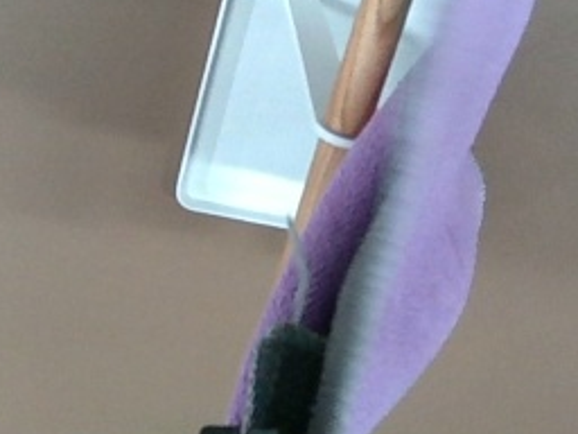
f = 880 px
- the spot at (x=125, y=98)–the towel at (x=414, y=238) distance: 26 cm
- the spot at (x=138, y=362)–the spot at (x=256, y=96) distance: 18 cm
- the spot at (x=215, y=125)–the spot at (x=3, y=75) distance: 10 cm
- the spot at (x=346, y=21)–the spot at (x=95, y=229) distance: 17 cm
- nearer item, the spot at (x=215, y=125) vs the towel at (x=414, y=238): the towel at (x=414, y=238)
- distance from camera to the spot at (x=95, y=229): 45 cm
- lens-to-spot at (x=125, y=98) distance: 41 cm
